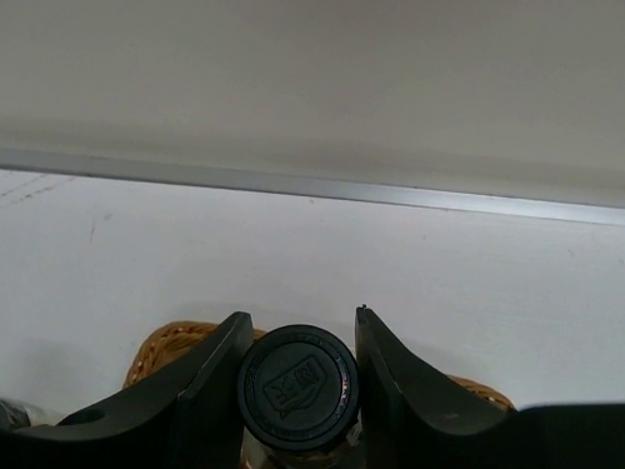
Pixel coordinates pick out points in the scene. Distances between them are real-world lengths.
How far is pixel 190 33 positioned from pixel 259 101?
82 mm

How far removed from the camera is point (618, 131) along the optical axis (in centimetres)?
39.3

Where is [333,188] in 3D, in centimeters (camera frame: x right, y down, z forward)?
(2.1, -4.7, 51.4)

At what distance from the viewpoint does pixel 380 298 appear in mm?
447

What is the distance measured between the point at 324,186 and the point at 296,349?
404mm

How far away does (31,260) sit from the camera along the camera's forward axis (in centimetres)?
50.3

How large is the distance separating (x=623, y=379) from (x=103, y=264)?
484mm

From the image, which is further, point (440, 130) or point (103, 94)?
point (103, 94)

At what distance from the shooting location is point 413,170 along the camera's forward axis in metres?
0.493

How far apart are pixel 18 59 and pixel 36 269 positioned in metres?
0.199

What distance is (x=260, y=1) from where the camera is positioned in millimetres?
347

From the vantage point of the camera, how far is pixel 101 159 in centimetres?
56.2

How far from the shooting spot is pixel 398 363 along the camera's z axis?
98 millimetres

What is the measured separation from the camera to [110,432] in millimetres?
62

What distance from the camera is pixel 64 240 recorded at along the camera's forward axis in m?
0.511

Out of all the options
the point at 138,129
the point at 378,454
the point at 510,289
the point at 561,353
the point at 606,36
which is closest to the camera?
the point at 378,454

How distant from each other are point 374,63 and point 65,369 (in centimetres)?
37.7

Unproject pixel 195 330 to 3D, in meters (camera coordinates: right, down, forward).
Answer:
(-0.092, 0.076, 0.386)

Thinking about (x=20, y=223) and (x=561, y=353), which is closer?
(x=561, y=353)

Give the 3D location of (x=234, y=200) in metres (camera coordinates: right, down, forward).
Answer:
(-0.081, -0.035, 0.514)

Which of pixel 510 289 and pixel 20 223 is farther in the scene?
pixel 20 223

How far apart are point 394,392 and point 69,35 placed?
434 millimetres

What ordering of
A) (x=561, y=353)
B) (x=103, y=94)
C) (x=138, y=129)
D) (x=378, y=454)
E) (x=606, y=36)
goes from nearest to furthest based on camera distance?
(x=378, y=454)
(x=606, y=36)
(x=561, y=353)
(x=103, y=94)
(x=138, y=129)
